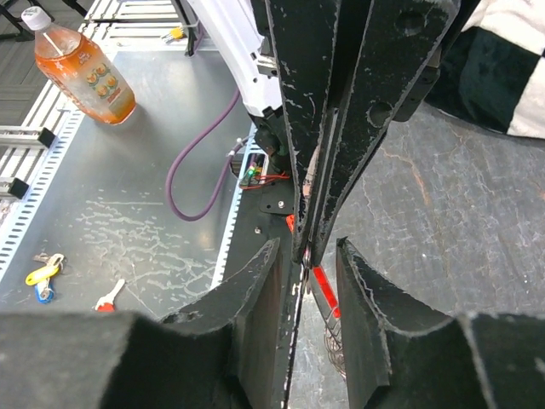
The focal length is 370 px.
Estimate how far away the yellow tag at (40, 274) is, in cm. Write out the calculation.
Real span ≈ 5.2 cm
Edges: (25, 282), (58, 266)
Span in pixels = √((58 - 25)² + (282 - 266)²) = 37 px
Distance = focal length × real span / span in pixels = 370 × 5.2 / 37 = 52.0 cm
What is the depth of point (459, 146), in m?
0.580
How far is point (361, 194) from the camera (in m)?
0.561
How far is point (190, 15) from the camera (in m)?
0.721
